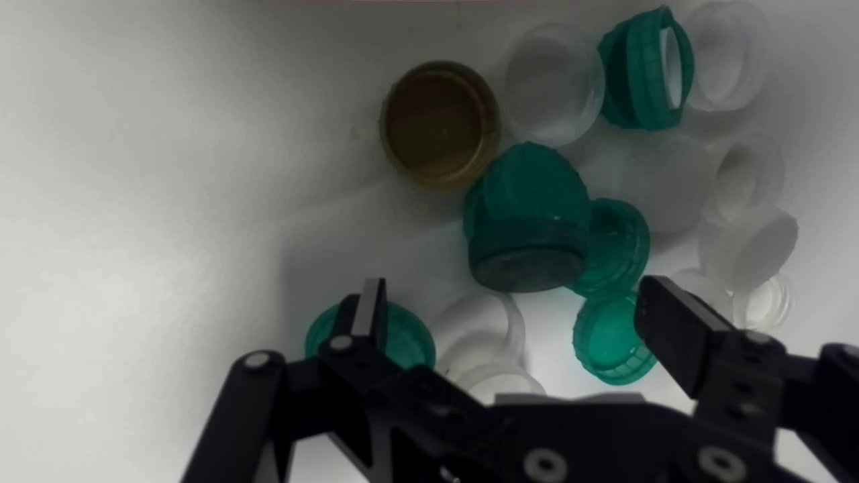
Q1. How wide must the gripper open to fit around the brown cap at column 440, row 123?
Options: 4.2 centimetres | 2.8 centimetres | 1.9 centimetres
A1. 4.2 centimetres

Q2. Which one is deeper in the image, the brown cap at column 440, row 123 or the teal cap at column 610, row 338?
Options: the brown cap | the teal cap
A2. the teal cap

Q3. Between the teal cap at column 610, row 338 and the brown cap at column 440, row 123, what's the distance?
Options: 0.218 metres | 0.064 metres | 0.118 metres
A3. 0.118 metres

